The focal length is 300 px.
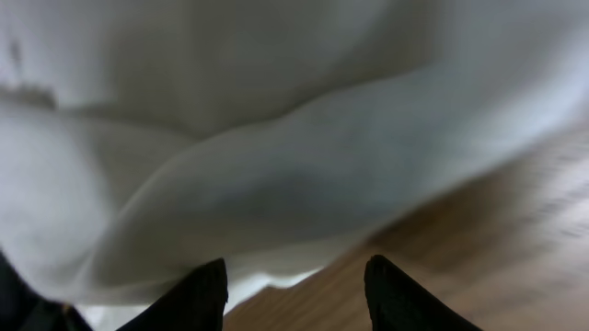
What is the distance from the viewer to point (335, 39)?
8.6 centimetres

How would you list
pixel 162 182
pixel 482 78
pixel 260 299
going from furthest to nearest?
pixel 260 299
pixel 162 182
pixel 482 78

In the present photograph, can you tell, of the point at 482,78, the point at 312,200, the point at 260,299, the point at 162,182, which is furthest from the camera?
the point at 260,299

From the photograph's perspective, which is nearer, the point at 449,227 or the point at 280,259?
the point at 449,227

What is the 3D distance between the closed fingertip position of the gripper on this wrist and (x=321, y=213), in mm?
24

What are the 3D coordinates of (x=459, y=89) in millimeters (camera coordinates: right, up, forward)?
(43, 20, 78)

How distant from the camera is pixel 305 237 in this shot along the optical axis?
0.379 ft

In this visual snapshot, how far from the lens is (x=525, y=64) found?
0.229 ft

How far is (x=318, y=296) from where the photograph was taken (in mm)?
131

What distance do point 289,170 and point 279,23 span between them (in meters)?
0.048

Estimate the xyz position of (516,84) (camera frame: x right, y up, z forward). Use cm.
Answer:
(5.4, 2.0, 7.2)

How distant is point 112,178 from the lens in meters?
0.144

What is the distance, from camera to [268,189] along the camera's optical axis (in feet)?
0.366

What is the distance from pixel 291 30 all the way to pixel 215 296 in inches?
3.18

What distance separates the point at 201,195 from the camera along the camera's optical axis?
0.121 m

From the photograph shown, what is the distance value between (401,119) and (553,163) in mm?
38

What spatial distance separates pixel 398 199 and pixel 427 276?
30mm

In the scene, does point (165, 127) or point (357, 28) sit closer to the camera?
point (357, 28)

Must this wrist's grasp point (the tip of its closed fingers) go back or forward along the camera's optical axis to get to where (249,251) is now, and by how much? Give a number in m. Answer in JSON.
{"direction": "forward", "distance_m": 0.030}

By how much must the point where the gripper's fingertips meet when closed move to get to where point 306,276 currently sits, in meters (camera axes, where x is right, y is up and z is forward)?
(0.005, -0.013, 0.032)

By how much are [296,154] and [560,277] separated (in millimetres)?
85

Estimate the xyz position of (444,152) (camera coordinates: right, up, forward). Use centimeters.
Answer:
(4.2, 0.4, 8.5)

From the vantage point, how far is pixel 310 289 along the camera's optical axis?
131 mm

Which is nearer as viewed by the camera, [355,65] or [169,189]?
[355,65]

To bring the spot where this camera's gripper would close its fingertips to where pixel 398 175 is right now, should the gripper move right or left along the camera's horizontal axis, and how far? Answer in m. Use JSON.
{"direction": "right", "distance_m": 0.033}

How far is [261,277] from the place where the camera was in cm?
13.3

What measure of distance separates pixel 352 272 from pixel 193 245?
69mm
